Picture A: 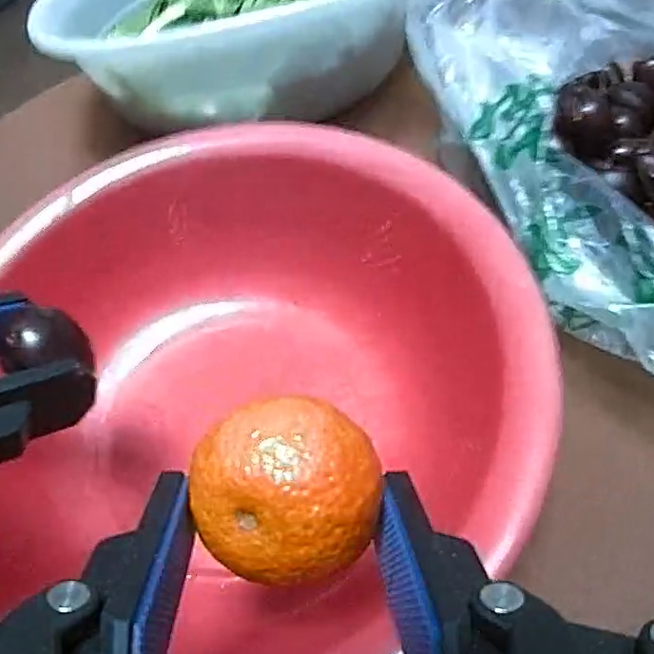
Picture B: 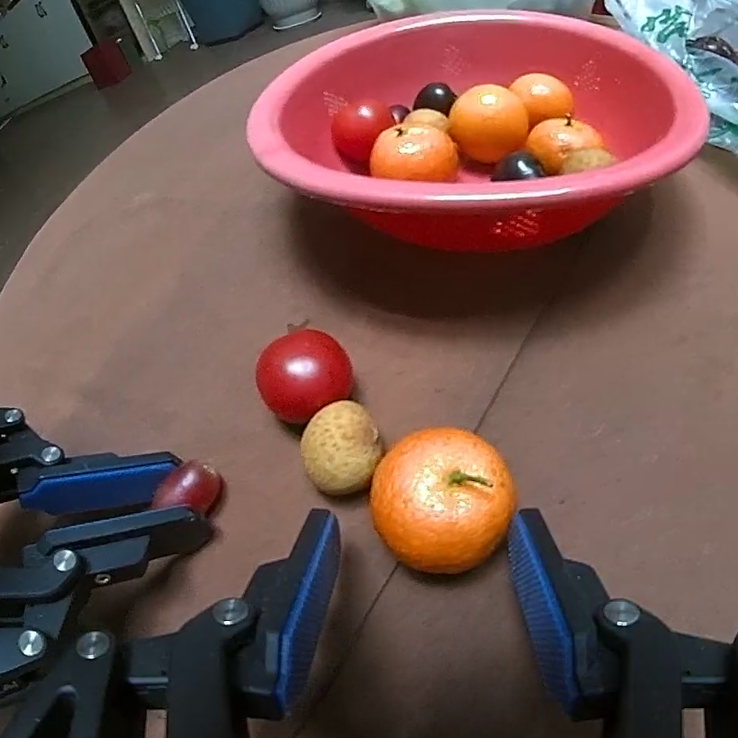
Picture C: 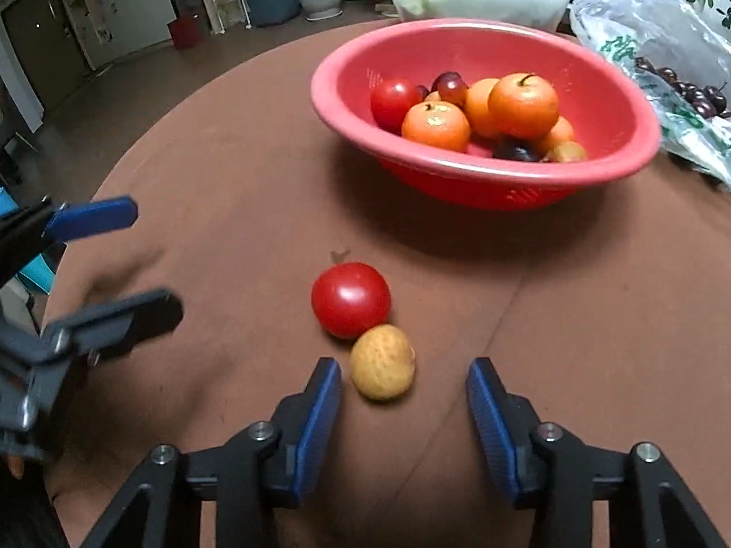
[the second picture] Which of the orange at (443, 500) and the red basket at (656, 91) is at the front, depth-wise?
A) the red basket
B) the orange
B
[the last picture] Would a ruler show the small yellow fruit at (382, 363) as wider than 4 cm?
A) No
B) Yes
A
